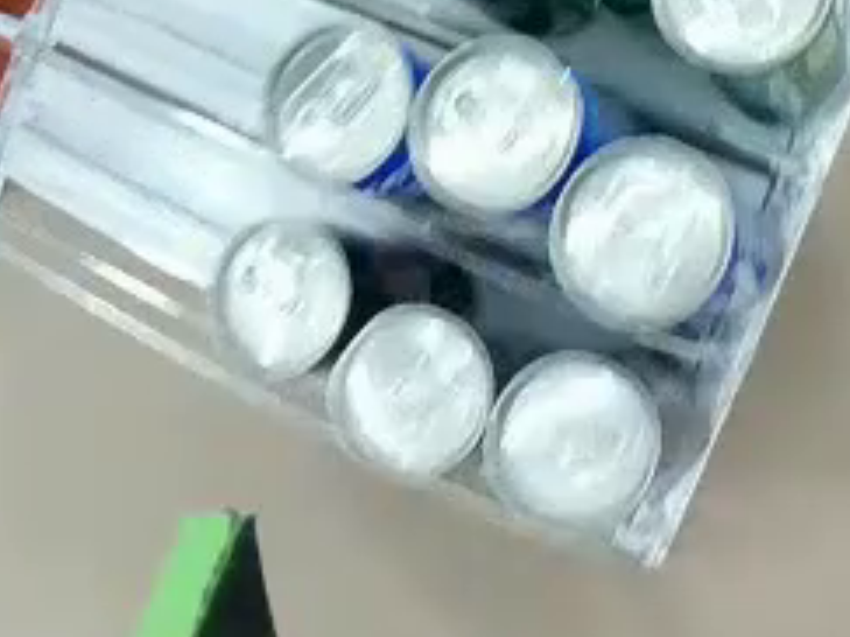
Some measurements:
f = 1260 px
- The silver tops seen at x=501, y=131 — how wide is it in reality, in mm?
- 51 mm.
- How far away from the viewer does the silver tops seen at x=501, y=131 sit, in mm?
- 366 mm.
